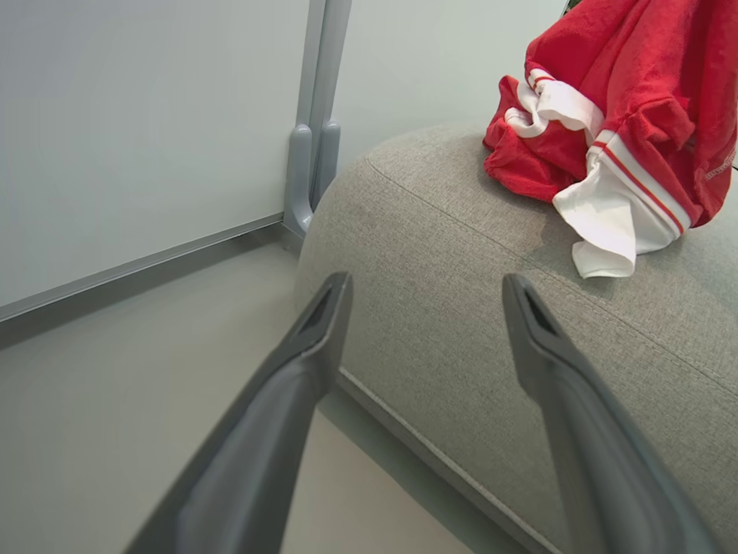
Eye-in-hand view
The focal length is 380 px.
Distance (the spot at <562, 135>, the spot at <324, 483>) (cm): 42.6
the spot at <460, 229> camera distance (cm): 29.7
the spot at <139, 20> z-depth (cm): 37.0
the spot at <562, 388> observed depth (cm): 6.7
